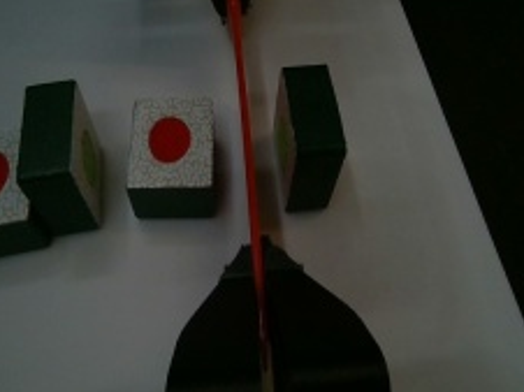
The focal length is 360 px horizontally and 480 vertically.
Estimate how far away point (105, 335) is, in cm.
14.6
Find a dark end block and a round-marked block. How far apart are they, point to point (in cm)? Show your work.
Dark end block: at (309, 135), depth ≈ 13.8 cm
Round-marked block: at (170, 165), depth ≈ 14.7 cm
Difference in the image plane ≈ 5.6 cm
Depth difference = 14.7 - 13.8 = 0.9 cm
Total distance = √(difference in the image plane² + depth difference²) = √(5.6² + 0.9²) = 5.7 cm
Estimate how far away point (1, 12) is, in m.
0.199
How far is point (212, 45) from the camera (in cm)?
19.7
